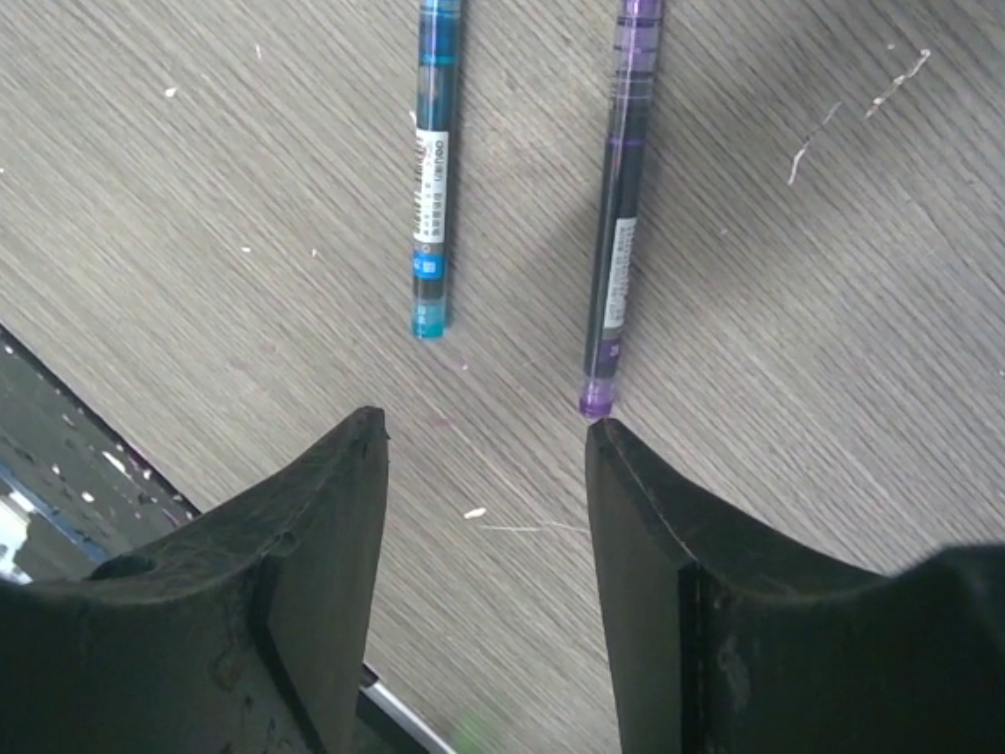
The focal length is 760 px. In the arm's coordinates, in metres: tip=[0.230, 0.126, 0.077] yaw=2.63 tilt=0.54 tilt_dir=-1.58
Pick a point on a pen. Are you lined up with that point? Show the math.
Pen: at (640, 20)
Going straight down, the gripper lands at: (557, 311)
Gap right in the image ≈ 0.019 m
Gap up in the image ≈ 0.075 m
Image right, in the arm's axes = (cos(yaw), sin(yaw)) = (cos(2.63), sin(2.63)) = (-0.872, 0.490)
Image up, in the arm's axes = (-sin(yaw), cos(yaw)) = (-0.490, -0.872)
Move = gap right × image right + gap up × image up = 0.019 × (-0.872, 0.490) + 0.075 × (-0.490, -0.872) = (-0.053, -0.056) m
Target = tip + move = (0.230, 0.126) + (-0.053, -0.056) = (0.177, 0.070) m
Distance to move = √((-0.053)² + (-0.056)²) = 0.077 m
Lined up (within 0.02 m)? 0.077 ≥ 0.02, so no
